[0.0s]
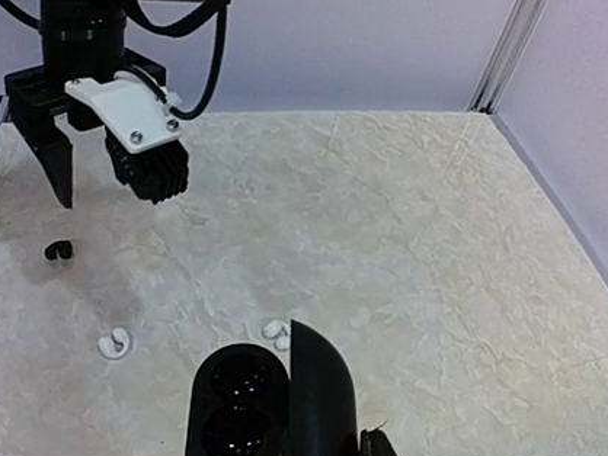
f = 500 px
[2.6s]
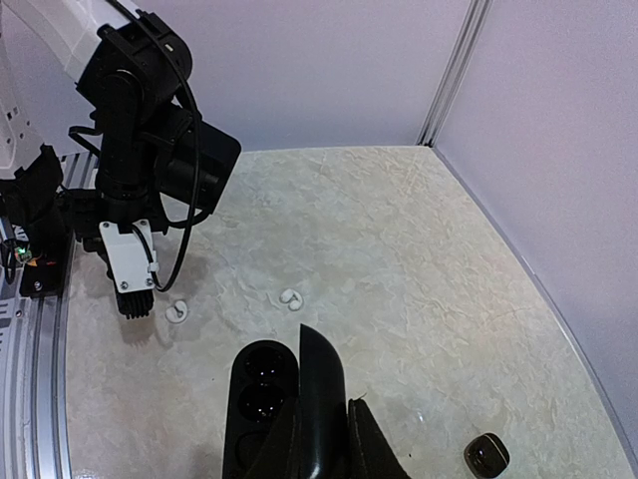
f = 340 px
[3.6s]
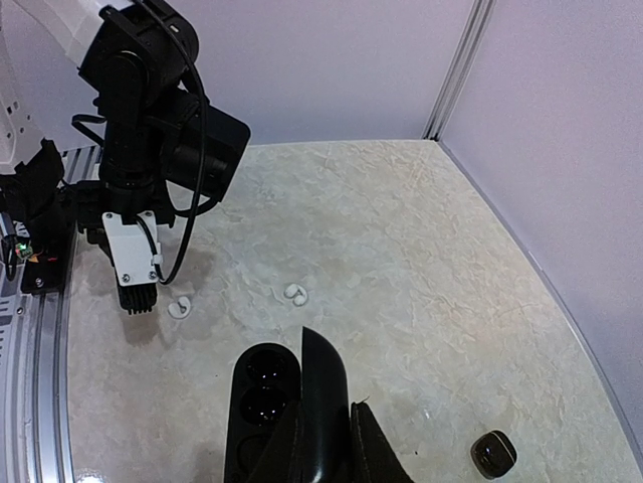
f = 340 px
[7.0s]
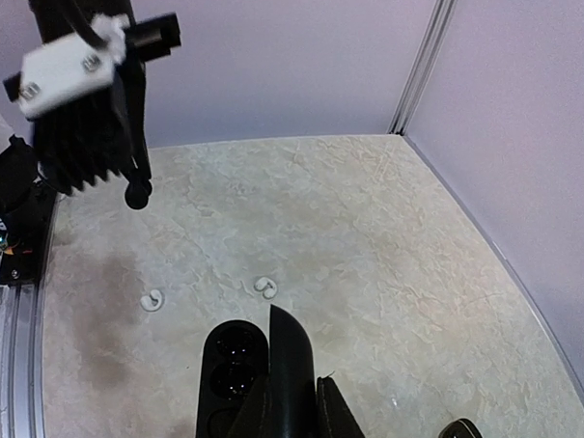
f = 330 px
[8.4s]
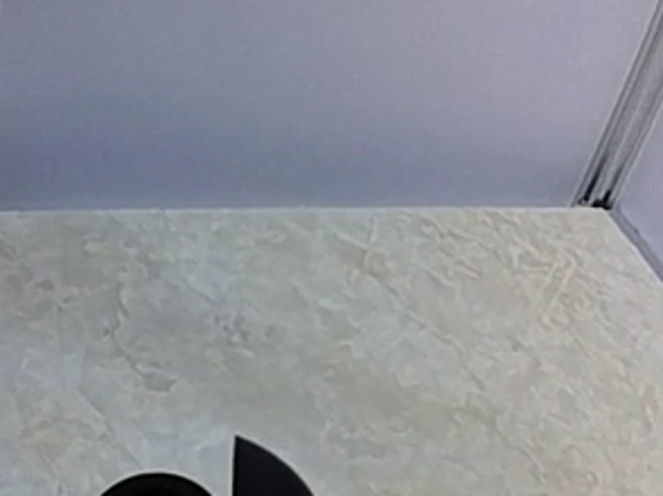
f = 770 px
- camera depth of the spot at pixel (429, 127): 0.70m
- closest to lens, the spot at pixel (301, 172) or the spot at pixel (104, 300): The spot at pixel (104, 300)
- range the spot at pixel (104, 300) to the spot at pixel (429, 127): 0.34m
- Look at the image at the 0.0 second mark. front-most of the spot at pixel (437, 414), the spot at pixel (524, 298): The spot at pixel (437, 414)
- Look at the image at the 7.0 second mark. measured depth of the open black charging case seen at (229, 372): 0.10m
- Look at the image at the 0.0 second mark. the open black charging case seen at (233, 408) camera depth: 0.11m
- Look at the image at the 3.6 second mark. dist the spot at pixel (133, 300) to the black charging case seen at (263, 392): 0.22m
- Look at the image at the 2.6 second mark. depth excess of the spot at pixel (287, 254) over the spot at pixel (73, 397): 0.19m
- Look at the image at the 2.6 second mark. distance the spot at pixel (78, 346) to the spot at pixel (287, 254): 0.30m
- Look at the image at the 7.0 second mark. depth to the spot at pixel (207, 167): 0.54m
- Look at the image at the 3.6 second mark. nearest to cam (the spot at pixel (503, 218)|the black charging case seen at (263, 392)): The black charging case seen at (263, 392)
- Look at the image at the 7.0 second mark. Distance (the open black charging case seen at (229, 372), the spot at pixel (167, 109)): 0.57m
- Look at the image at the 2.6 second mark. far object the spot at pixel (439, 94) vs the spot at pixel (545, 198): The spot at pixel (439, 94)
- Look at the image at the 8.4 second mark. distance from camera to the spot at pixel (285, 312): 0.54m
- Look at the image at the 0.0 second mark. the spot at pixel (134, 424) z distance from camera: 0.35m
